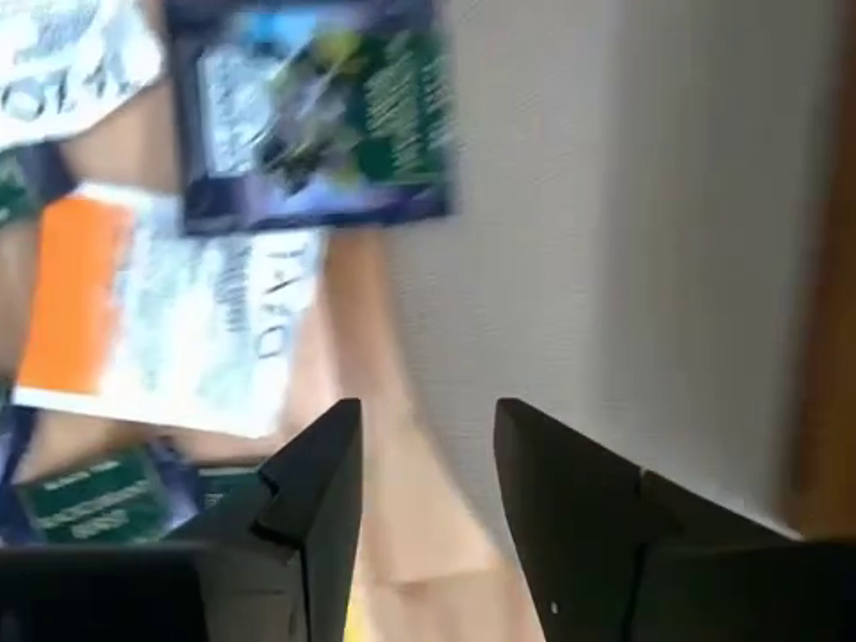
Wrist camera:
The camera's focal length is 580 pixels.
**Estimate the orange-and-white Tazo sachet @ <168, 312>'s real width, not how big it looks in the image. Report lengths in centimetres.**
~7.4 centimetres

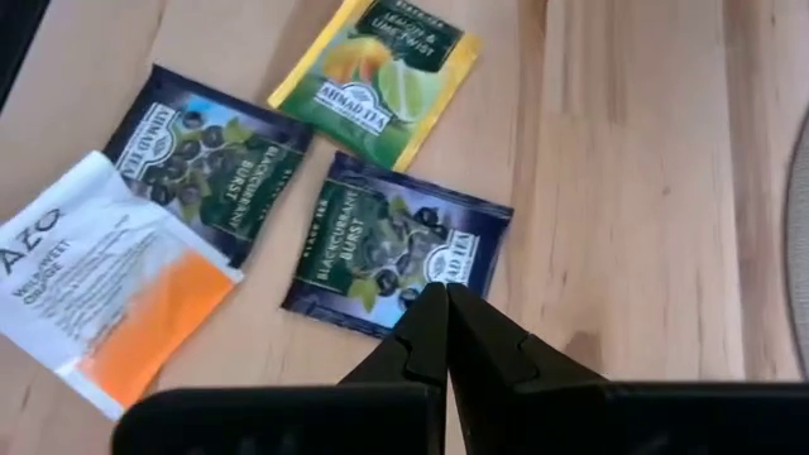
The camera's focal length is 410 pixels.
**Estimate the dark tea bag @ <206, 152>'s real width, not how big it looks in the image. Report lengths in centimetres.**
~7.1 centimetres

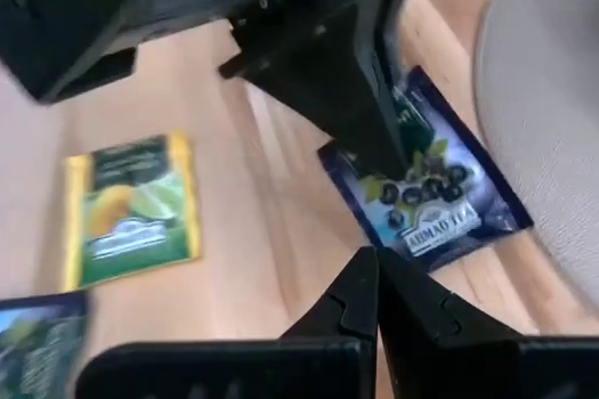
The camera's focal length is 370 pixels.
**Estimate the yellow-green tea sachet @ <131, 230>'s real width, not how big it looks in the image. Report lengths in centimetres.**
~6.7 centimetres

